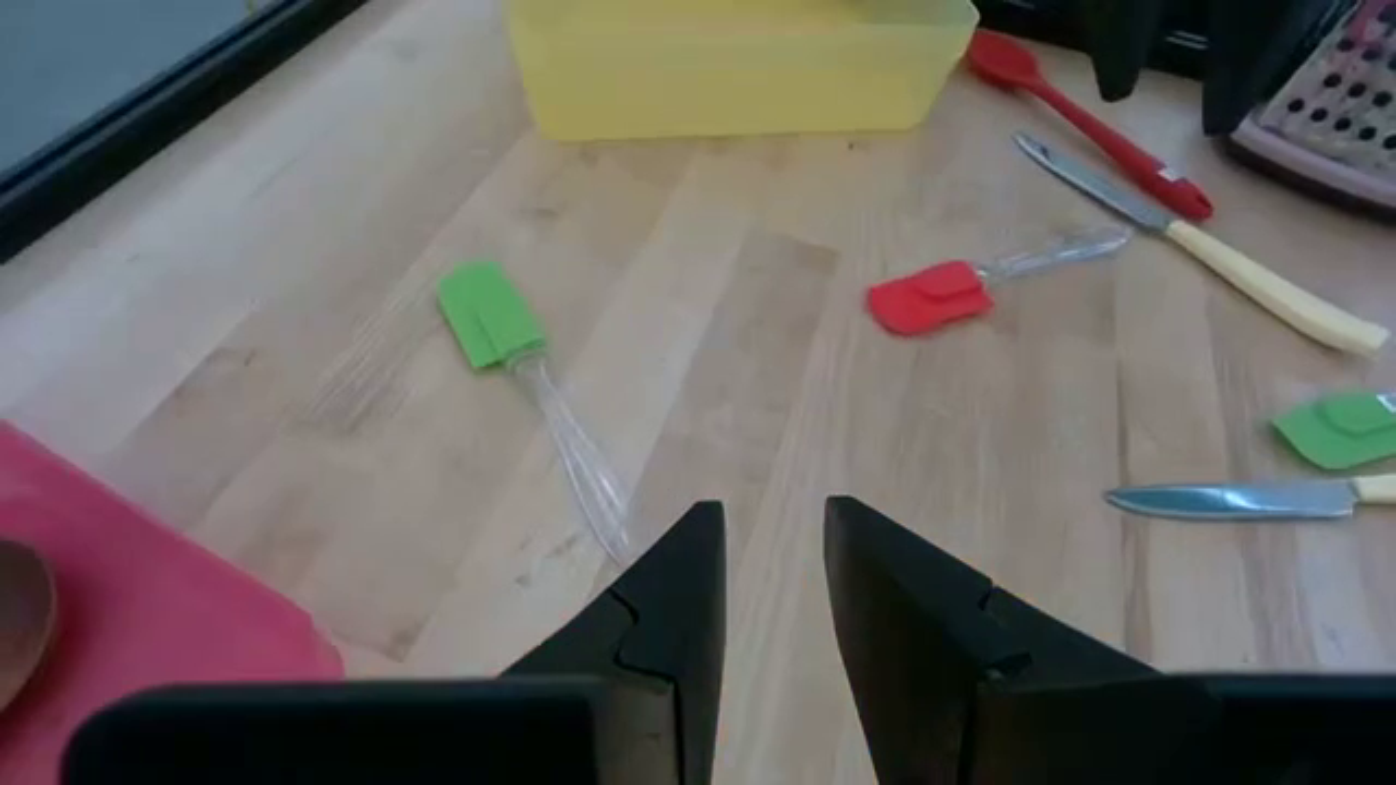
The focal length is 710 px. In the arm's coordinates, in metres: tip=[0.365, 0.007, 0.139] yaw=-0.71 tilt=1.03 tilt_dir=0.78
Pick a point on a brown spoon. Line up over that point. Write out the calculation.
Brown spoon: at (27, 578)
Spot straight below the gripper: (683, 743)
Offset right in the image ~ -0.208 m
Offset up in the image ~ 0.040 m
Image right, in the arm's axes = (cos(yaw), sin(yaw)) = (cos(-0.71), sin(-0.71)) = (0.758, -0.652)
Image up, in the arm's axes = (-sin(yaw), cos(yaw)) = (0.652, 0.758)
Move = offset right * image right + offset up * image up = -0.208 * (0.758, -0.652) + 0.040 * (0.652, 0.758) = (-0.132, 0.166) m
New position = tip + move = (0.365, 0.007) + (-0.132, 0.166) = (0.233, 0.173) m
Distance to move = sqrt((-0.132)**2 + 0.166**2) = 0.212 m
Lined up before the move (within 0.02 m)? 0.212 >= 0.02, so no
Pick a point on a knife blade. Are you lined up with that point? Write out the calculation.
Knife blade: at (1312, 315)
Spot straight below the gripper: (683, 743)
Offset right in the image ~ 0.310 m
Offset up in the image ~ 0.196 m
Image right, in the arm's axes = (cos(yaw), sin(yaw)) = (cos(-0.71), sin(-0.71)) = (0.758, -0.652)
Image up, in the arm's axes = (-sin(yaw), cos(yaw)) = (0.652, 0.758)
Move = offset right * image right + offset up * image up = 0.310 * (0.758, -0.652) + 0.196 * (0.652, 0.758) = (0.363, -0.054) m
New position = tip + move = (0.365, 0.007) + (0.363, -0.054) = (0.728, -0.047) m
Distance to move = sqrt(0.363**2 + (-0.054)**2) = 0.367 m
Lined up (within 0.02 m)? 0.367 >= 0.02, so no
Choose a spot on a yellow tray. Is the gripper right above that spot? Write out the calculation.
Yellow tray: at (642, 68)
Spot straight below the gripper: (683, 743)
Offset right in the image ~ -0.031 m
Offset up in the image ~ 0.307 m
Image right, in the arm's axes = (cos(yaw), sin(yaw)) = (cos(-0.71), sin(-0.71)) = (0.758, -0.652)
Image up, in the arm's axes = (-sin(yaw), cos(yaw)) = (0.652, 0.758)
Move = offset right * image right + offset up * image up = -0.031 * (0.758, -0.652) + 0.307 * (0.652, 0.758) = (0.177, 0.253) m
New position = tip + move = (0.365, 0.007) + (0.177, 0.253) = (0.542, 0.260) m
Distance to move = sqrt(0.177**2 + 0.253**2) = 0.309 m
Lined up (within 0.02 m)? 0.309 >= 0.02, so no
